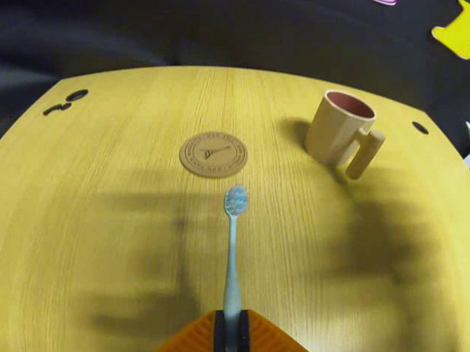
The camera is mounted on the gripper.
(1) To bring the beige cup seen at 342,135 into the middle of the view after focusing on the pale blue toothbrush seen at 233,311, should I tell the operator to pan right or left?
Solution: right
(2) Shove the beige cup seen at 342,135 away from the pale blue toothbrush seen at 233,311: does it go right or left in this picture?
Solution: right
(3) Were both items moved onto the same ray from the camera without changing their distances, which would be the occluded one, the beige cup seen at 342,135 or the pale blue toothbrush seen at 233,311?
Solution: the beige cup
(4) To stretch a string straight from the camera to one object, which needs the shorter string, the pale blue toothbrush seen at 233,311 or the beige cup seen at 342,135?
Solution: the pale blue toothbrush
